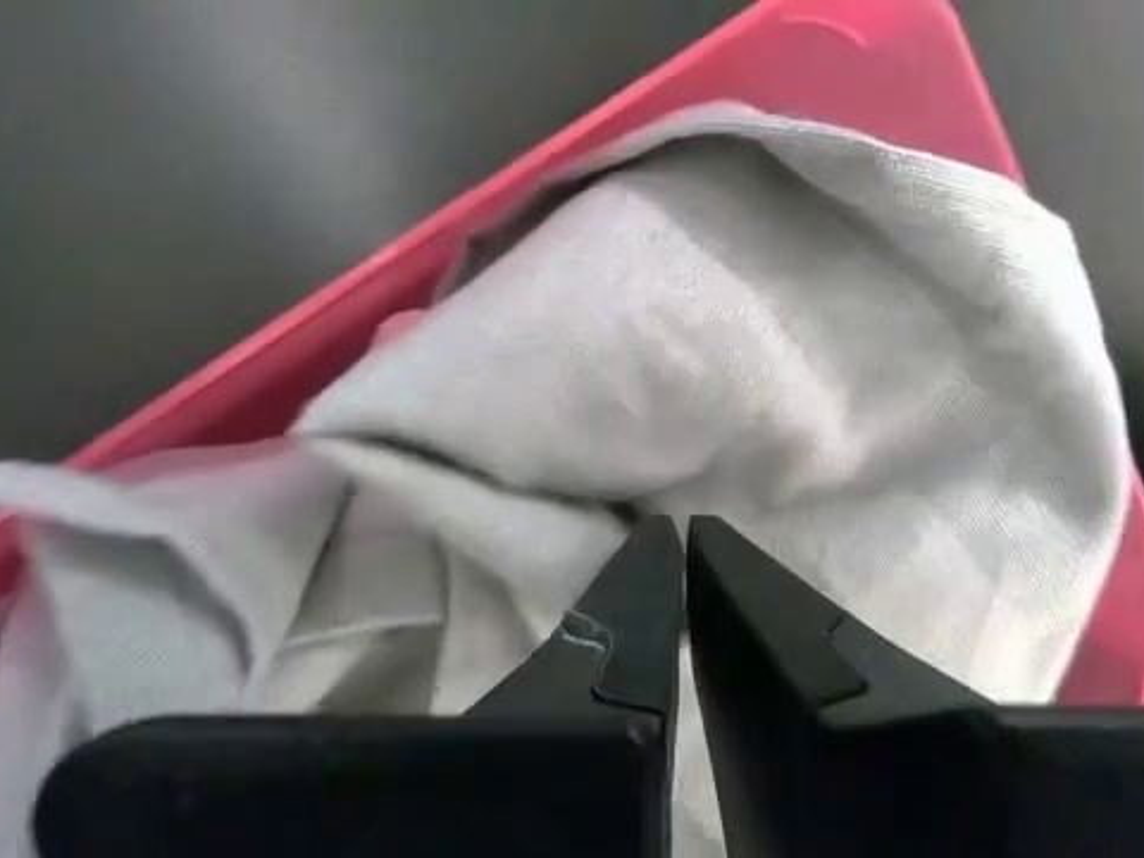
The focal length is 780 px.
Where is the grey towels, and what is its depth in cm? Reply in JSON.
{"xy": [818, 356], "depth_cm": 11.2}
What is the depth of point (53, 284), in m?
0.16
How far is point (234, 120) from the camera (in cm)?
15.9
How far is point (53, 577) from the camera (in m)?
0.10
